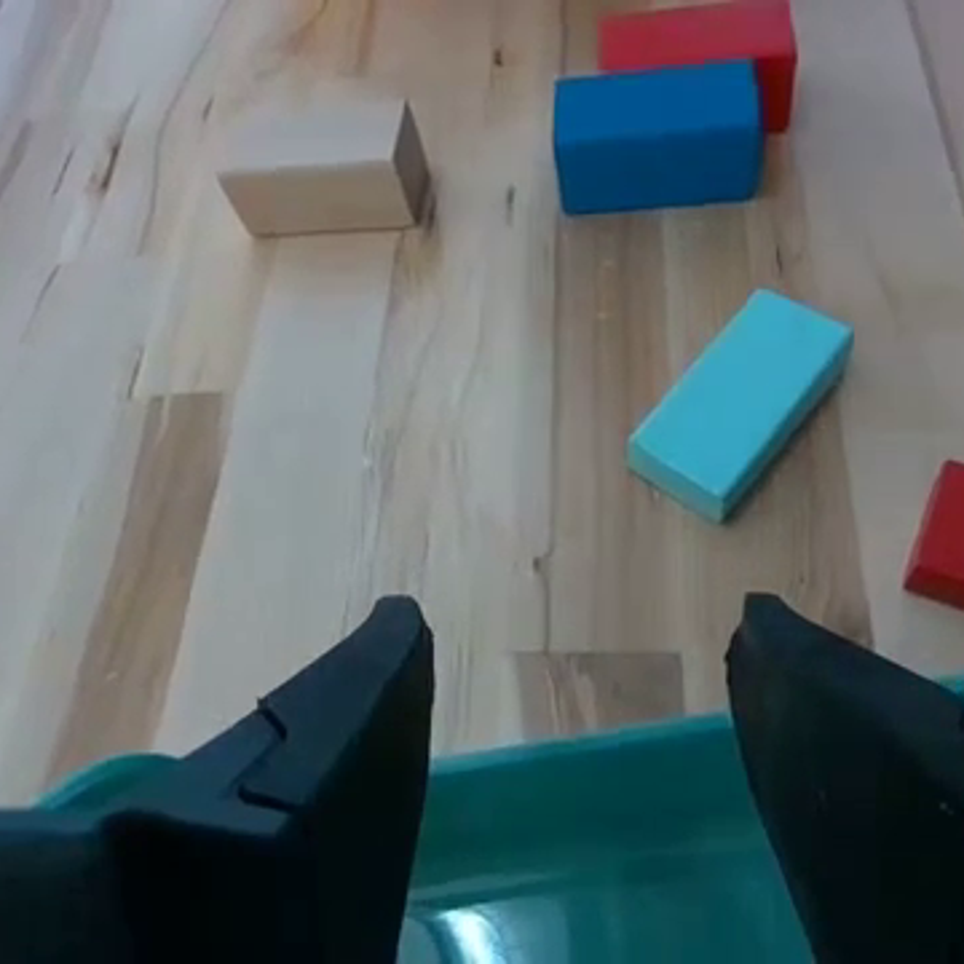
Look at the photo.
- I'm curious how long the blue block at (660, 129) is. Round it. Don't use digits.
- six centimetres
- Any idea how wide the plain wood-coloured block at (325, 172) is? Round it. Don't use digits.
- four centimetres
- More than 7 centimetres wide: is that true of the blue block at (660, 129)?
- no
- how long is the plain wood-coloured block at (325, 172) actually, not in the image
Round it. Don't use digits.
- seven centimetres
